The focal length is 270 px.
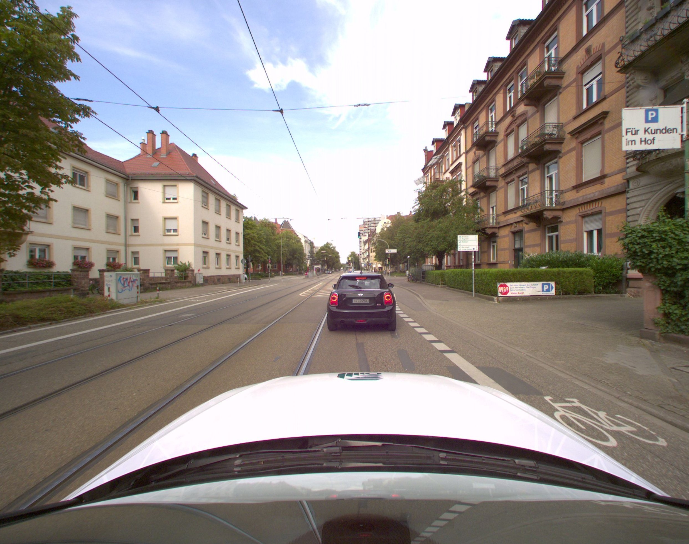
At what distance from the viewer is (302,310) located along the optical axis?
1047cm

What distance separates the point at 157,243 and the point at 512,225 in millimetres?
30103

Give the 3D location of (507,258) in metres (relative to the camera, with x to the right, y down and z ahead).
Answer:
(12.10, -0.95, 19.38)

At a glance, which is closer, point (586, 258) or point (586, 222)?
point (586, 258)

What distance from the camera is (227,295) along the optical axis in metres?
17.6

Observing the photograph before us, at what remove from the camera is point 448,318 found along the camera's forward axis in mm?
8322

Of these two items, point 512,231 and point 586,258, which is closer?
point 586,258

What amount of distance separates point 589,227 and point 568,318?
28.6 ft

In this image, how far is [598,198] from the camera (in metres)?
12.1

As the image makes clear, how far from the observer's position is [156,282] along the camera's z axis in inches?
834

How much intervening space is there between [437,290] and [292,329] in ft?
39.7

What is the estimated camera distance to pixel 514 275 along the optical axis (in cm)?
1089

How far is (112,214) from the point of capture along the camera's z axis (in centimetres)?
2420

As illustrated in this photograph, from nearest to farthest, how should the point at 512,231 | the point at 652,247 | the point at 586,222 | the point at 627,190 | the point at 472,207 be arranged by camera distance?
the point at 652,247 < the point at 627,190 < the point at 586,222 < the point at 512,231 < the point at 472,207

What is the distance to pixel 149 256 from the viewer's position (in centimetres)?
2576

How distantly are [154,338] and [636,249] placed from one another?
10.4 meters

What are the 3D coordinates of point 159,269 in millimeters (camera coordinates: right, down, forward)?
(-17056, -184, 25804)

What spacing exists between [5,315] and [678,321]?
52.0ft

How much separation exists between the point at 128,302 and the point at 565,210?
22732 mm

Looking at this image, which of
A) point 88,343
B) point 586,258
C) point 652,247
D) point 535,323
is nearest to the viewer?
point 652,247

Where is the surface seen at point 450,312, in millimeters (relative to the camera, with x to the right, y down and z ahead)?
(3707, 1401, 9241)

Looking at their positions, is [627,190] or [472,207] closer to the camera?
[627,190]

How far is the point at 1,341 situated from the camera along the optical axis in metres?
6.73
